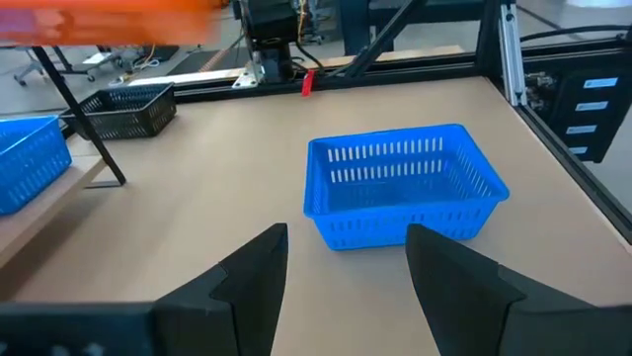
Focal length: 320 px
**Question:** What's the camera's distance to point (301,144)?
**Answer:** around 47.4 cm

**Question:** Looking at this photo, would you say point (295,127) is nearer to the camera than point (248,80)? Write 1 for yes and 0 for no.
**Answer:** 1

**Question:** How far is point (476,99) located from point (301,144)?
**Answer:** around 29.5 cm

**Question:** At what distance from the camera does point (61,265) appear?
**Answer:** around 33.3 cm

